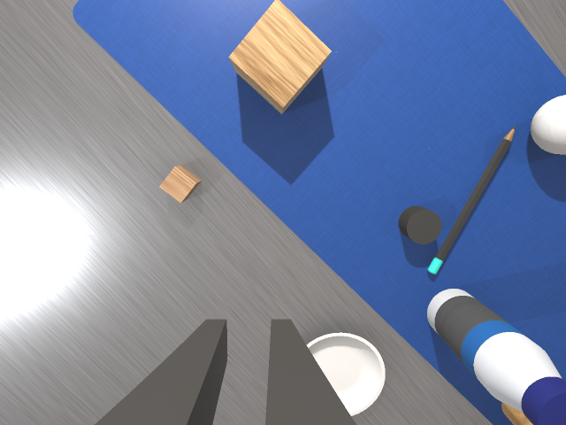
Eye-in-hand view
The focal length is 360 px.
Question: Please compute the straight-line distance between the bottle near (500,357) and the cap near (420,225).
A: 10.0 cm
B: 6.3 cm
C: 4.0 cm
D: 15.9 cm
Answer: A: 10.0 cm

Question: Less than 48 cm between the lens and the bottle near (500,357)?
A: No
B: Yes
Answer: B: Yes

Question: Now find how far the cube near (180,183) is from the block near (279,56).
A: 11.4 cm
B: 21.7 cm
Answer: A: 11.4 cm

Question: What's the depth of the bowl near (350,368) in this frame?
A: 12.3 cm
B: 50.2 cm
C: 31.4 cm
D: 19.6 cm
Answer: C: 31.4 cm

